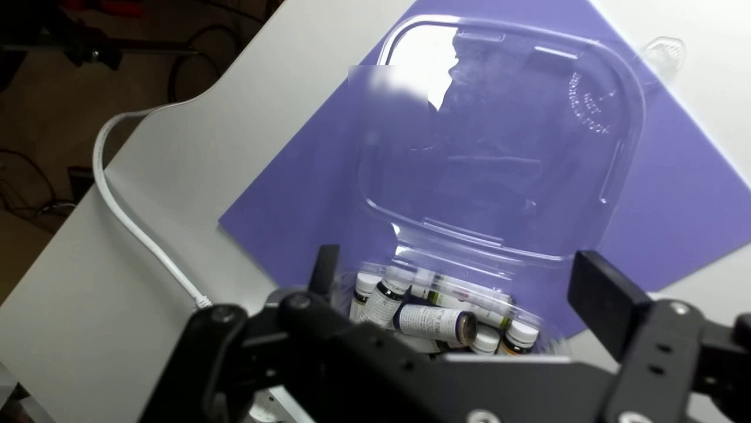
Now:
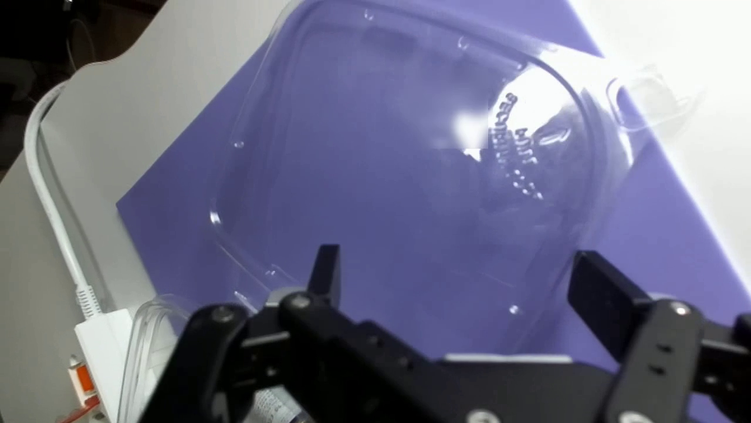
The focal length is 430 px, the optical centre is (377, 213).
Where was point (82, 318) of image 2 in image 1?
hidden
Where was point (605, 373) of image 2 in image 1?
on the gripper
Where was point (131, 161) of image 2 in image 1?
[231, 180]
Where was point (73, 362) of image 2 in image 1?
hidden
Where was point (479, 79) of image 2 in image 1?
[550, 65]
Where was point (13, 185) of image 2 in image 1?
[74, 233]
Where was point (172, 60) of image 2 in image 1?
[268, 89]
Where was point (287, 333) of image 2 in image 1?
on the gripper
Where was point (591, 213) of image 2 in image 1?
[636, 136]
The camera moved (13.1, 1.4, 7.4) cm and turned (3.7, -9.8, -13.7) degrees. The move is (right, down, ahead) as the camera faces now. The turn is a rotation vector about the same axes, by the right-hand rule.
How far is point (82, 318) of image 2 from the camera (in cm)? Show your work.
Match in image 1: hidden, so can't triangulate
Depth by eye ≈ 41.4 cm
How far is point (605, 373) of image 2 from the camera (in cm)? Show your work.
Match in image 1: it moves with the camera, so can't triangulate
Depth by eye ≈ 9.2 cm
